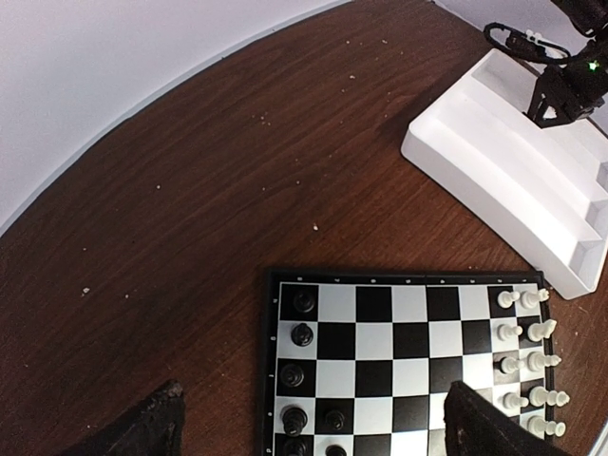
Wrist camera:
> Is the black pawn @ (302, 336) left or right of the gripper, and by how much?
1.0 centimeters left
> how far sideways is the white tray @ (535, 182) from the tool tip
26.3 centimeters right
> Is the target, the chessboard @ (366, 351), left or right of where the fingers are?
right
> How far forward along the gripper's axis does the chessboard @ (366, 351) sit relative to the gripper's fingertips?
~12.6 centimeters
